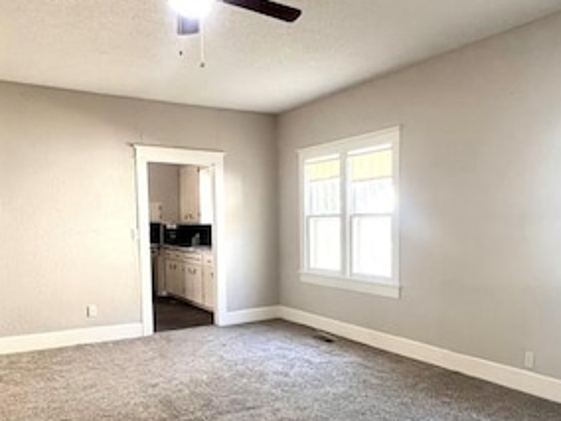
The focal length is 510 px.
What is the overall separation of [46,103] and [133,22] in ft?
7.38

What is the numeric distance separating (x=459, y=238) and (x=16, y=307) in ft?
14.4

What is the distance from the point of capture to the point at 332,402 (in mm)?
3538

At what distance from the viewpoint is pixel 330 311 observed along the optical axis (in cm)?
589

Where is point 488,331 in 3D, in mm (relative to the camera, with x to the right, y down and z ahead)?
(1687, 986, 3938)

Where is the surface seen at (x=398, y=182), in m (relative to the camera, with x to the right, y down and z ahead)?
(1.15, -0.24, 4.90)

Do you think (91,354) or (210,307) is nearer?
(91,354)

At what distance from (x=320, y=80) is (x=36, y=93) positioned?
2899mm

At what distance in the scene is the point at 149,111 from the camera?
614cm

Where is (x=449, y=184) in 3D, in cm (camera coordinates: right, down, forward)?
(147, -20, 436)

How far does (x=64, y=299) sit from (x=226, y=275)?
186cm

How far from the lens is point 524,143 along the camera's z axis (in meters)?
3.73

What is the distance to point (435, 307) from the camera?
14.6ft

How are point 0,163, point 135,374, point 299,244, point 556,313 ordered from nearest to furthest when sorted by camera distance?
point 556,313
point 135,374
point 0,163
point 299,244

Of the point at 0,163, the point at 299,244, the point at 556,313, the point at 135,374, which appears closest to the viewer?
the point at 556,313

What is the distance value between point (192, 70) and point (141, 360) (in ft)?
9.02

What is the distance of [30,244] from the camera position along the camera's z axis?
547cm

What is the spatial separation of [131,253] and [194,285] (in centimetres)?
188

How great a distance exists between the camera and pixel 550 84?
358 cm

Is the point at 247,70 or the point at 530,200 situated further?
the point at 247,70

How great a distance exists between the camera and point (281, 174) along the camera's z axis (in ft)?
22.4

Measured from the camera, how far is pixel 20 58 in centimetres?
470
